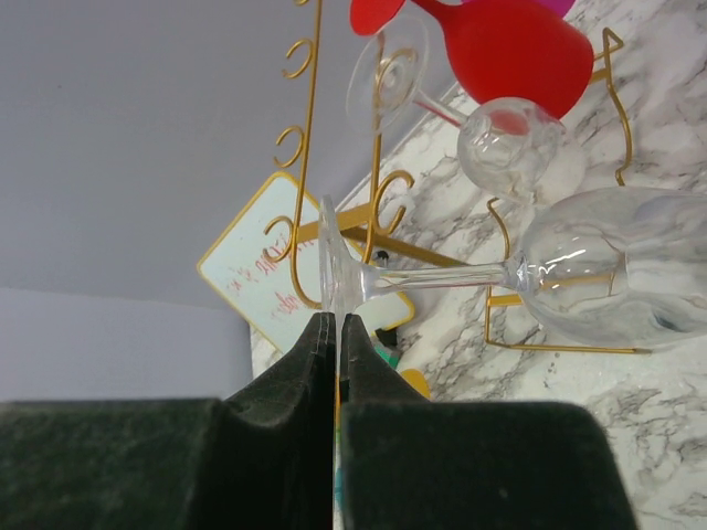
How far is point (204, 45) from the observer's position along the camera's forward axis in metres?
0.550

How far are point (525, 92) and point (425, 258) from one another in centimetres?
13.9

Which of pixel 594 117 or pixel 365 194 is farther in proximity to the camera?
pixel 365 194

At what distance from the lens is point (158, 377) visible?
0.978 metres

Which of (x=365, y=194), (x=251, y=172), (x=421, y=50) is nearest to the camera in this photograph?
(x=421, y=50)

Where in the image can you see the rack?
(307,133)

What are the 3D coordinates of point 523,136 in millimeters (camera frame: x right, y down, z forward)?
(112, -88, 289)

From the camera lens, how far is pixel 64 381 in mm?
864

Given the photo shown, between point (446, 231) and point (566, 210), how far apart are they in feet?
1.556

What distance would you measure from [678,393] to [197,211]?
761 millimetres

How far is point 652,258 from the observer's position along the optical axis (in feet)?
0.505

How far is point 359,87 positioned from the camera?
26.2 centimetres

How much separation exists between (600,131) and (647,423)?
31.2 cm

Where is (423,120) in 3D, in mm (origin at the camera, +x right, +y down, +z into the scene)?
(113, -250, 733)

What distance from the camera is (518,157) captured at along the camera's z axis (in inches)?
11.51

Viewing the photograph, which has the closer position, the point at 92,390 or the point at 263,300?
the point at 263,300

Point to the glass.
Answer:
(475, 274)

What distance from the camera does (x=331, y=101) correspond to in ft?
2.226

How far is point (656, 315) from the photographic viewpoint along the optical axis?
0.158m
